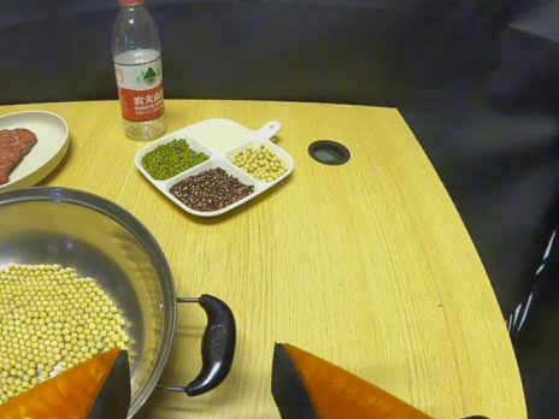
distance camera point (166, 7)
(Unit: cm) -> 49.0cm
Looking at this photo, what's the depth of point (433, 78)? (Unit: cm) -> 57.3cm
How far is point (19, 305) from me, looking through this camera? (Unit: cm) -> 27.1cm
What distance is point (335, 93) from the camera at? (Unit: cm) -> 60.6cm
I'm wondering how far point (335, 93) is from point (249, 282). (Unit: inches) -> 16.2in
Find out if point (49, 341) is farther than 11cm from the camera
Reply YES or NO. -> YES
